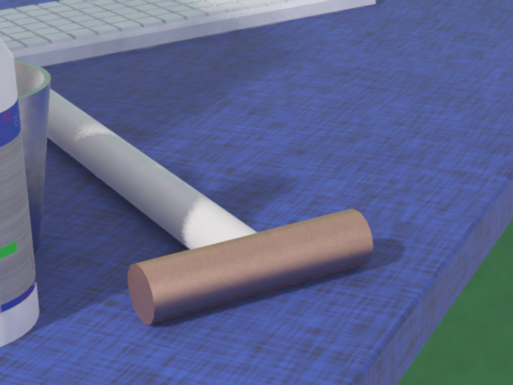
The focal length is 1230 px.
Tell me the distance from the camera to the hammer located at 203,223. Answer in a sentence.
Measured from the camera, the hammer located at 203,223 is 56.5 cm away.
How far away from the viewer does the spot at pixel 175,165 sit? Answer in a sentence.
From where the picture was taken, the spot at pixel 175,165 is about 70.0 cm away.
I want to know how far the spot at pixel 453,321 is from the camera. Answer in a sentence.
The distance between the camera and the spot at pixel 453,321 comes out to 135.7 cm.
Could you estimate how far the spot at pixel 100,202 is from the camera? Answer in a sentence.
The distance from the camera to the spot at pixel 100,202 is 65.2 cm.
